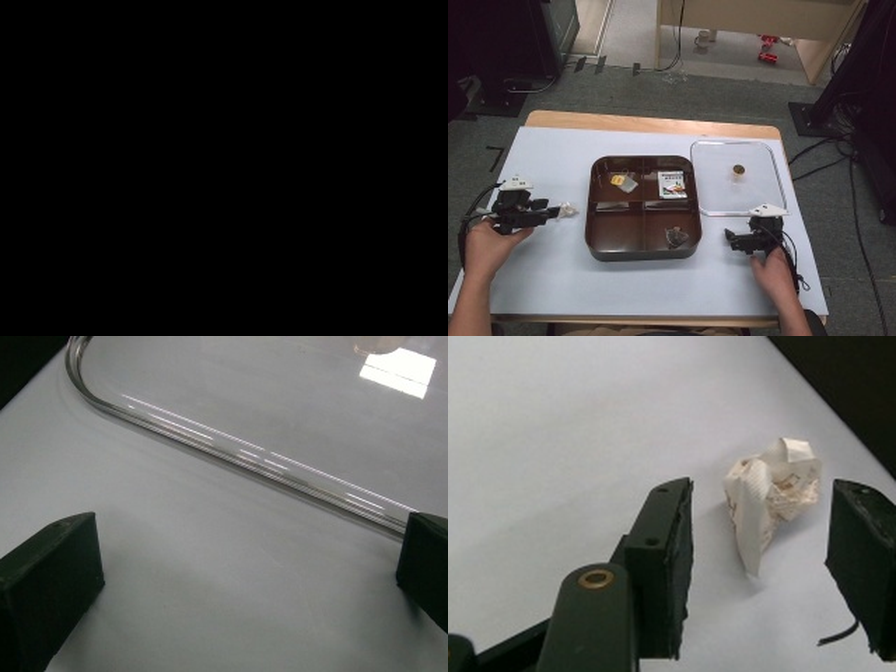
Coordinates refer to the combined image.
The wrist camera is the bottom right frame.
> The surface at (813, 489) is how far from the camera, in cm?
13.0 centimetres.
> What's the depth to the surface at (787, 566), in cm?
14.8 centimetres.
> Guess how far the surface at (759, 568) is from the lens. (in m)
0.134 metres.
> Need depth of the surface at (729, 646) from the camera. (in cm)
13.7 centimetres.
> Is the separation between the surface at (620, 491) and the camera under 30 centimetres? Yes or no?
Yes.
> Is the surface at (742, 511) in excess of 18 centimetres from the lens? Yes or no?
No.
